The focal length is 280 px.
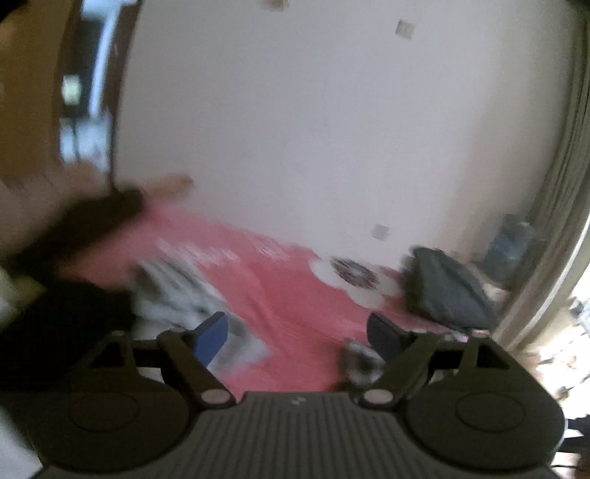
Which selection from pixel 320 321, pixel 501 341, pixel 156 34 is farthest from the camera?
pixel 501 341

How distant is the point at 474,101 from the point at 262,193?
1.279m

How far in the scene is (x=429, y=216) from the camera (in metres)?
1.413

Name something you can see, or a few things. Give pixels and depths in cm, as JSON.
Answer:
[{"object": "pink blanket", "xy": [295, 313], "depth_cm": 56.9}]

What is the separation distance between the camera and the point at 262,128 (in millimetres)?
1291

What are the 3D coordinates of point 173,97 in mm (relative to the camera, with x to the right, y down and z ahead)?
(-674, -853, 1241)

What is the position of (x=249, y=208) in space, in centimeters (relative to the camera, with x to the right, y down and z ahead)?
(-25.9, -23.9, 151.8)

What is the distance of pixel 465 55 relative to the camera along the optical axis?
0.930m

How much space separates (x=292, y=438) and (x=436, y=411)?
1.38 inches

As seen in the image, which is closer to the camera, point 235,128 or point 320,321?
point 320,321

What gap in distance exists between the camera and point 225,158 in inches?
54.79

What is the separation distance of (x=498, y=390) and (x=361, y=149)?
138.3cm

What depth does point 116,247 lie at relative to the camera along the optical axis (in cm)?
55.9

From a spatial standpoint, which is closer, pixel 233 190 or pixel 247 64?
pixel 247 64

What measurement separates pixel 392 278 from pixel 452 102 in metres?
1.038

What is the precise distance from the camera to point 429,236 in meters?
1.473

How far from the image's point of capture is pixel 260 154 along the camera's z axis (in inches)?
53.59

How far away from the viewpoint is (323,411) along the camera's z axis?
0.188ft
